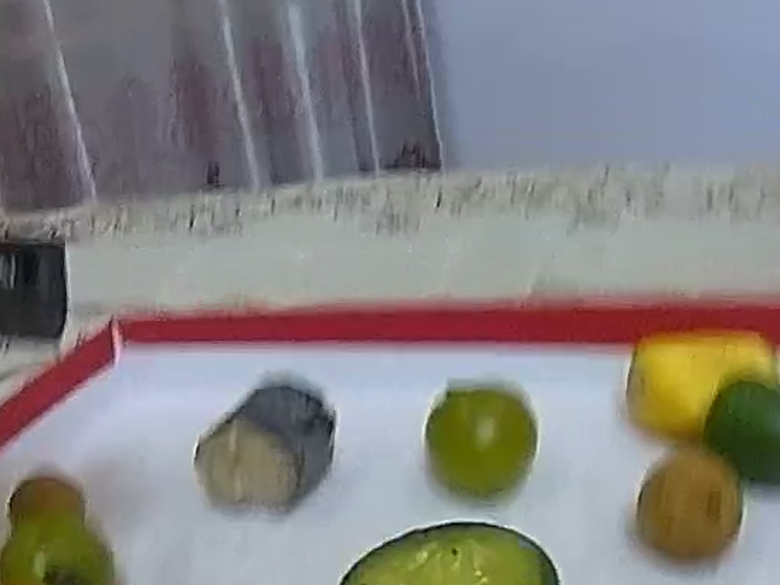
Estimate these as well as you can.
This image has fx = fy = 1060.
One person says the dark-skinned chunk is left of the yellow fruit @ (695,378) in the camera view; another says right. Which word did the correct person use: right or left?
left
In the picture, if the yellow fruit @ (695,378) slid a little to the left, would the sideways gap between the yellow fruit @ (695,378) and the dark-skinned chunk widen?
no
